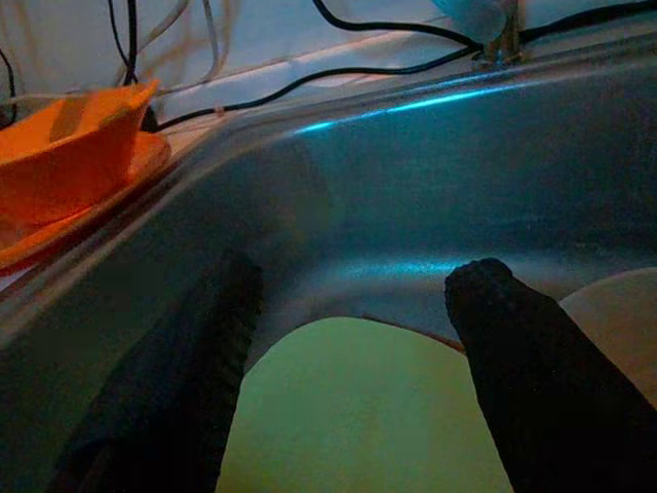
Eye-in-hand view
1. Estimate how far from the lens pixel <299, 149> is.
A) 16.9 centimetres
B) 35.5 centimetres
B) 35.5 centimetres
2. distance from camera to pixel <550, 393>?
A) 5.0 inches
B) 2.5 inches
B) 2.5 inches
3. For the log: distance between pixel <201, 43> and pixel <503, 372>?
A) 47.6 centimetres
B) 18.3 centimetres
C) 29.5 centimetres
A) 47.6 centimetres
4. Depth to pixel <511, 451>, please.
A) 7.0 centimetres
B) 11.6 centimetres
A) 7.0 centimetres
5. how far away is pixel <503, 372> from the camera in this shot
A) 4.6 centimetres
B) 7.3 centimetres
B) 7.3 centimetres
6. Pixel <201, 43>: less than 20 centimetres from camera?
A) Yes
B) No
B) No
